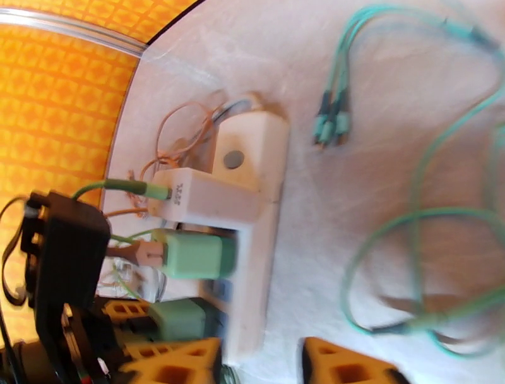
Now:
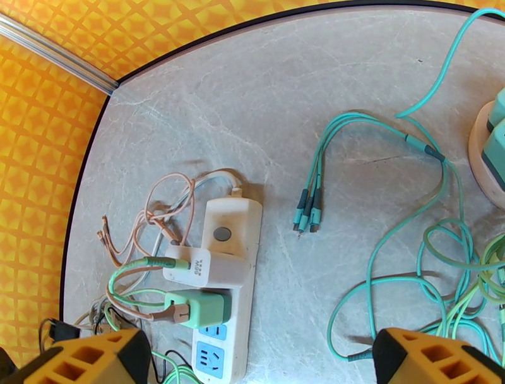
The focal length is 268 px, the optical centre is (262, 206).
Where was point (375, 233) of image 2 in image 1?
[425, 142]
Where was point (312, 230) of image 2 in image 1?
[339, 142]
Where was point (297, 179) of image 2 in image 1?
[319, 85]
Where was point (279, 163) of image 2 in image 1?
[298, 73]
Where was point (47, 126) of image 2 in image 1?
[76, 94]
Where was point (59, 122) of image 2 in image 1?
[89, 89]
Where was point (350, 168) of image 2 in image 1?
[382, 64]
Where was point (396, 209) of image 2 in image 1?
[447, 111]
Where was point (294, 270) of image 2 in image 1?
[318, 199]
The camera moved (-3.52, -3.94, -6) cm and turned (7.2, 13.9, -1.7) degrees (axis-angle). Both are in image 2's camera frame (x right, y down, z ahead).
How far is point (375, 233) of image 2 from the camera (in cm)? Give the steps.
Same point in image 1: (425, 142)
Lens distortion: too large to triangulate
Estimated depth ≈ 20.9 cm
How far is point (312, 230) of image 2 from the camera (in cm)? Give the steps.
Same point in image 1: (339, 142)
Lens distortion: too large to triangulate
Estimated depth ≈ 23.3 cm
